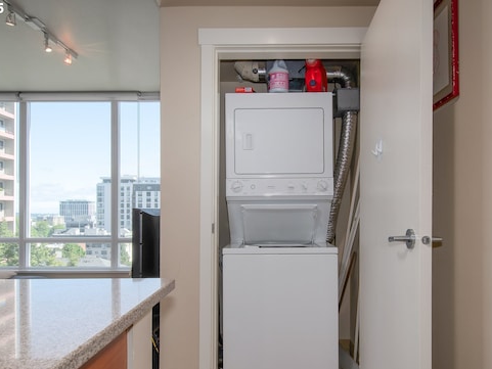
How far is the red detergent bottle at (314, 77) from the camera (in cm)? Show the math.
Opposite edges: (315, 59), (315, 92)
True span: about 20.3 cm
Apparent span = 92 - 59 = 33 px
Focal length: about 340 px
Depth = focal length * true span / apparent span = 340 * 20.3 / 33 = 209.2 cm
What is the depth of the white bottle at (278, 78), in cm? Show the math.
Opposite edges: (278, 60), (278, 92)
True span: about 20.3 cm
Apparent span = 92 - 60 = 32 px
Depth = focal length * true span / apparent span = 340 * 20.3 / 32 = 215.7 cm
